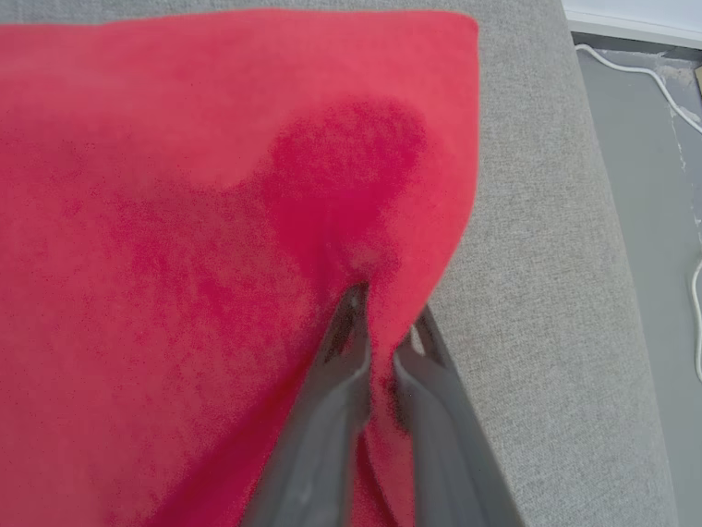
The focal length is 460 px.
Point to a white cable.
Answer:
(696, 301)

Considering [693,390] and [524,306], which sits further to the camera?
[693,390]

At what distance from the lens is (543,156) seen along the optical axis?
0.741 ft

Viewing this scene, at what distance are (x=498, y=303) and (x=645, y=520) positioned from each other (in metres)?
0.134

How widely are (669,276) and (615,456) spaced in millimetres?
512

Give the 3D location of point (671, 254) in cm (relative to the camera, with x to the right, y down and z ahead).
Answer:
(45.7, -1.2, 60.2)

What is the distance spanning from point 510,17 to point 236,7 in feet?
0.493

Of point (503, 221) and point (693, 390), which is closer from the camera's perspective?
point (503, 221)

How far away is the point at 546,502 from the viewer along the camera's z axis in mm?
189

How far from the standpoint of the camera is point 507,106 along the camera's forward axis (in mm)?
222

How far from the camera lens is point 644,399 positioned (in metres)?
0.219

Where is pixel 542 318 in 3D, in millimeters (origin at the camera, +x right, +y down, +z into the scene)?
(90, 26, 206)

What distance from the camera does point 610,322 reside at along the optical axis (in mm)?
220

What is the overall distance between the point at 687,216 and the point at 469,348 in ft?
2.078

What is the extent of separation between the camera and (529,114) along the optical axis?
0.748ft

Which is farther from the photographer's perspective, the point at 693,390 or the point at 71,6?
the point at 693,390

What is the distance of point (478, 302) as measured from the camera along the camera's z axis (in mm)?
194

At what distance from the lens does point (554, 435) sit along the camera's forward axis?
0.196 meters
